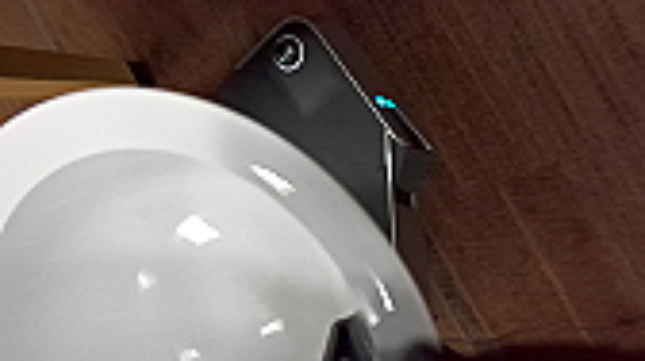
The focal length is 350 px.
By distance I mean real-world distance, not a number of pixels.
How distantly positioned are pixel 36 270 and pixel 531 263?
0.841m

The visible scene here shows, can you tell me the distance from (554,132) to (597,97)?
88 millimetres

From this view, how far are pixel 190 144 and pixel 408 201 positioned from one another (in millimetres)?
470

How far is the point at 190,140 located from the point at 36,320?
0.108 m

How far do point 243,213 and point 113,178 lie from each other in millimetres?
59

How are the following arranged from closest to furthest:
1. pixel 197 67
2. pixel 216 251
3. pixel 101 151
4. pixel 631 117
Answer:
pixel 101 151
pixel 216 251
pixel 631 117
pixel 197 67

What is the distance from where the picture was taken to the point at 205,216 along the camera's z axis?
0.521 ft

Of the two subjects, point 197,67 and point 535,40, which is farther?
point 197,67

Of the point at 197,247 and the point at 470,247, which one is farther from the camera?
the point at 470,247

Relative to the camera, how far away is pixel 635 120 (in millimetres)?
627

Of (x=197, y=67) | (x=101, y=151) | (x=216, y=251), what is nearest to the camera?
(x=101, y=151)

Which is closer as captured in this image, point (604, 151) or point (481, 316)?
point (604, 151)

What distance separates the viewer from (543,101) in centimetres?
66.8

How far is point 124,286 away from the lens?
6.23 inches

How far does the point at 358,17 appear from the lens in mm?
744

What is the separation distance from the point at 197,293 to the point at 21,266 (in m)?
0.077

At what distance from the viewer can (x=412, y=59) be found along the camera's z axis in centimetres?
72.7

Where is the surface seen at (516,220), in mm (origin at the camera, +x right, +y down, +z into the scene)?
(413, 86, 737)

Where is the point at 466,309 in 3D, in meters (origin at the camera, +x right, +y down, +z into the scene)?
(0.344, 0.307, 0.825)

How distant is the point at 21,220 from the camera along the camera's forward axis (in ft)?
0.495

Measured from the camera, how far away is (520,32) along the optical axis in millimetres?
654

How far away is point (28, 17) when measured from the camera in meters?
1.139

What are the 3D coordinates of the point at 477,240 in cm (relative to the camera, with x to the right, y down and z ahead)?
(34.9, 13.3, 77.5)
